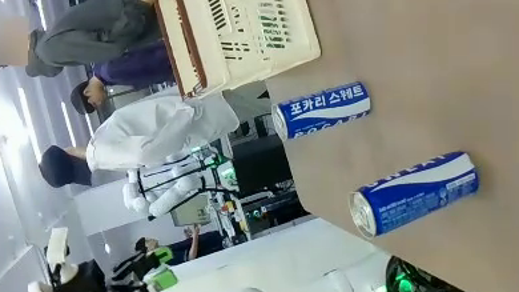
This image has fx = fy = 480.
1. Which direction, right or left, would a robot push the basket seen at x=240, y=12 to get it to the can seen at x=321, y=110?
right
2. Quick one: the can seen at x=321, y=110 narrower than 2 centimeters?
no
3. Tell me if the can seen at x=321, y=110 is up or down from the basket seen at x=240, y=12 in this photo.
down
